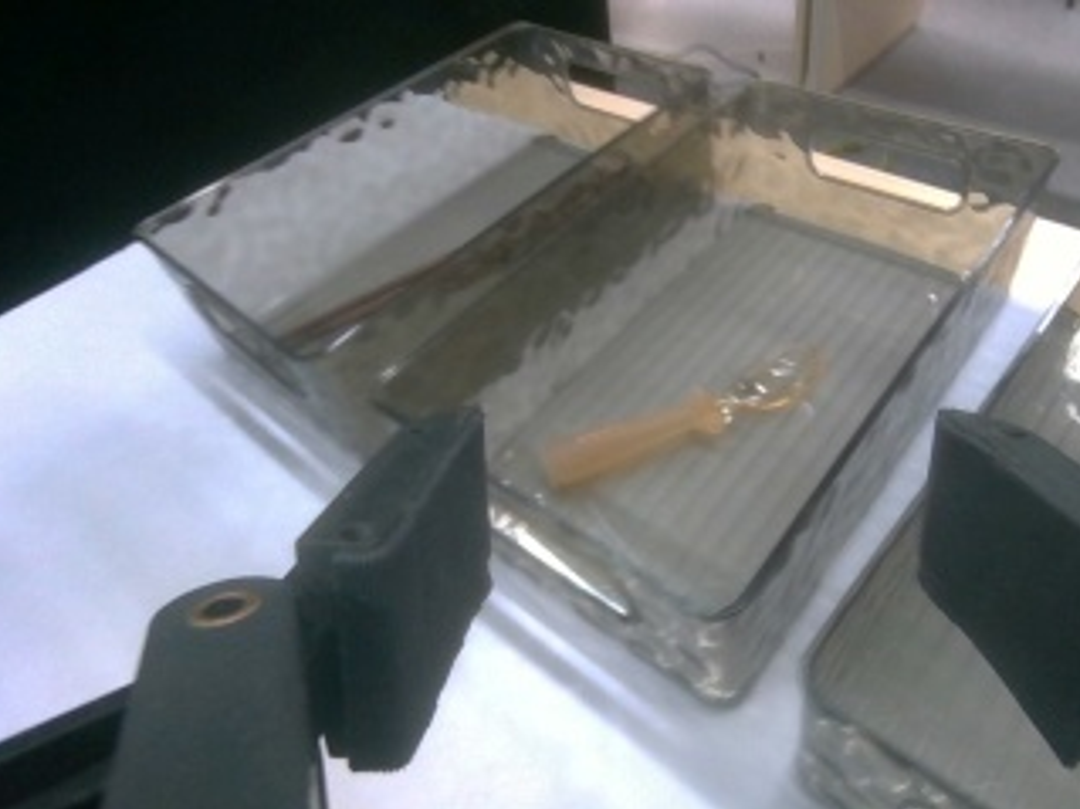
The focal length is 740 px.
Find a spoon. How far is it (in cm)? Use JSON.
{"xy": [607, 448], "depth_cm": 31.1}
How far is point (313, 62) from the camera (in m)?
0.711
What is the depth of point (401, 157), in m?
0.438
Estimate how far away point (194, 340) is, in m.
0.407
